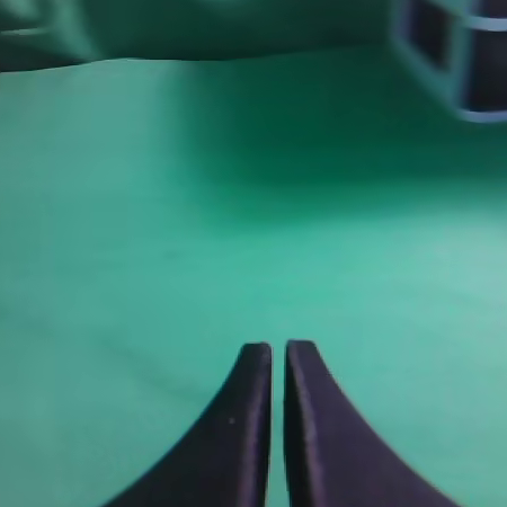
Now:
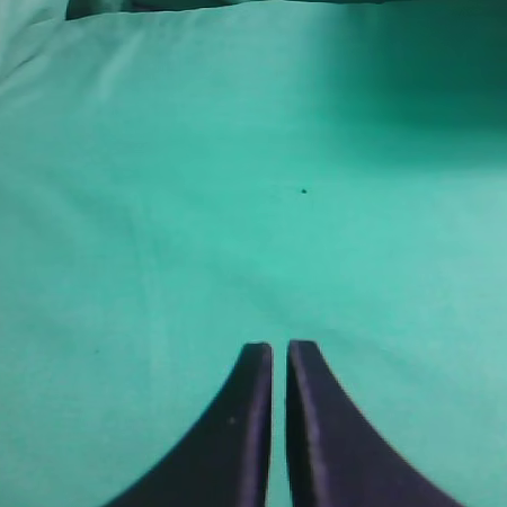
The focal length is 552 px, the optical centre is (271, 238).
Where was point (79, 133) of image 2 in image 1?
out of view
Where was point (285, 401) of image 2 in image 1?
on the gripper
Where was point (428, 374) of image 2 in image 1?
hidden
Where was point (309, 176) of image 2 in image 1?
[175, 239]
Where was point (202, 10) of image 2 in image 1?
[48, 70]
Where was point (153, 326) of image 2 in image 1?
[34, 415]
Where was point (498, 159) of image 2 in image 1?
[338, 209]
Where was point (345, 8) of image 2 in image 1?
[192, 65]
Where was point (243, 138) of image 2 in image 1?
[106, 205]
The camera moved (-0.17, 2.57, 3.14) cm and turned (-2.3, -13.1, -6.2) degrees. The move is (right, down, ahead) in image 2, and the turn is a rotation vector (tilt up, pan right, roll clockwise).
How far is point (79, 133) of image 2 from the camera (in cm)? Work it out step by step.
In image 1: out of view, so can't triangulate
Depth by eye ≈ 47.0 cm
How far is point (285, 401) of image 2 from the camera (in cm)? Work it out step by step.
In image 1: it moves with the camera, so can't triangulate
Depth by eye ≈ 10.3 cm
